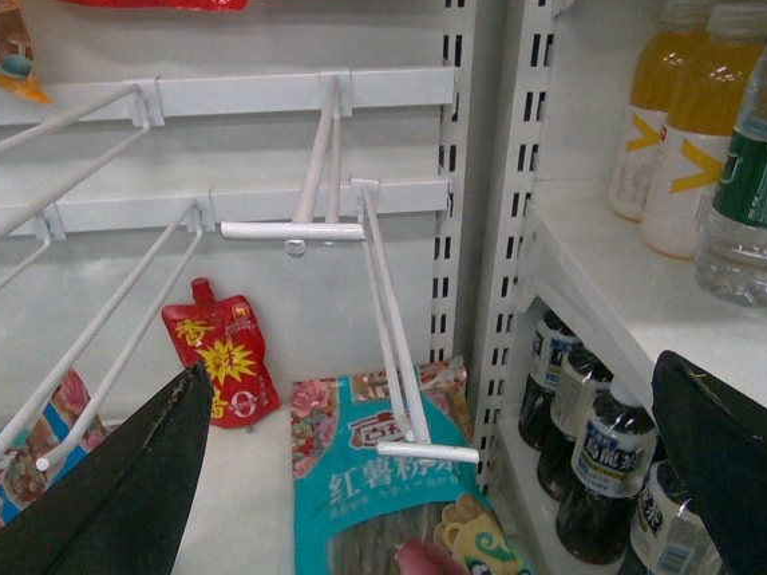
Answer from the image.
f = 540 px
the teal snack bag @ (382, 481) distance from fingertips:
0.42 m.
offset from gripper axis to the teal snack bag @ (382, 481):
Left: 0.01 m; down: 0.34 m.
